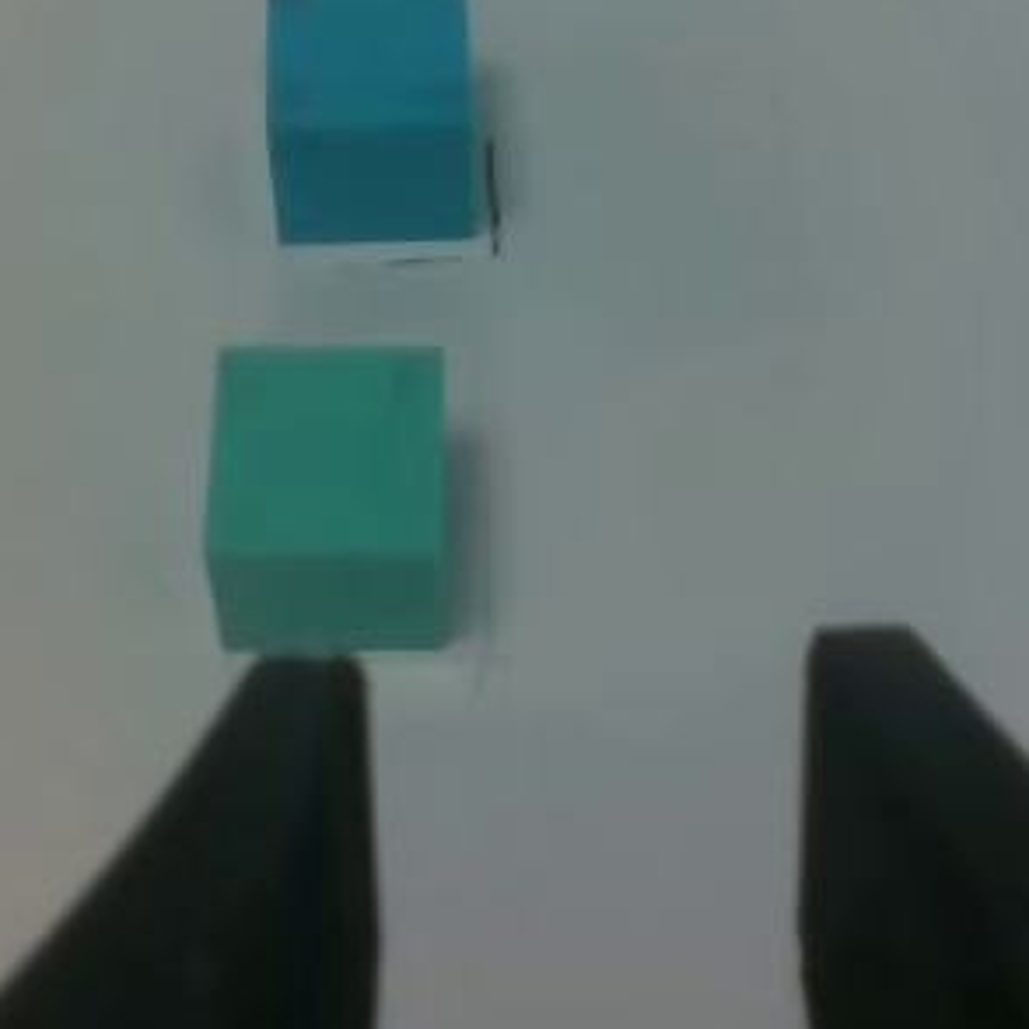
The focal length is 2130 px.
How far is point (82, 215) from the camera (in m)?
0.44
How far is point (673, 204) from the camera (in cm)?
45.1
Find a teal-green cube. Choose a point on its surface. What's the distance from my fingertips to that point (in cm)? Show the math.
Where the fingertips would meet: pixel (541, 740), depth ≈ 12.0 cm
Teal-green cube: pixel (330, 519), depth ≈ 35.9 cm
Ahead = object depth - fingertip depth = 35.9 - 12.0 = 23.9 cm
Right of the fingertips ≈ -3.1 cm
Down from the fingertips ≈ 2.2 cm
Distance = √(ahead² + right² + down²) = √(23.9² + (-3.1)² + 2.2²) = 24.2 cm
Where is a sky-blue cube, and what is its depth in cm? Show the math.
Pixel: (369, 64)
Edge pixels: (267, 111), (473, 104)
Span in pixels = √((473 - 267)² + (111 - 104)²) = 206 px
Physical span ≈ 4.0 cm
Depth = focal length × physical span / span in pixels = 2130 × 4.0 / 206 = 41.4 cm
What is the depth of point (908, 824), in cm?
9.4
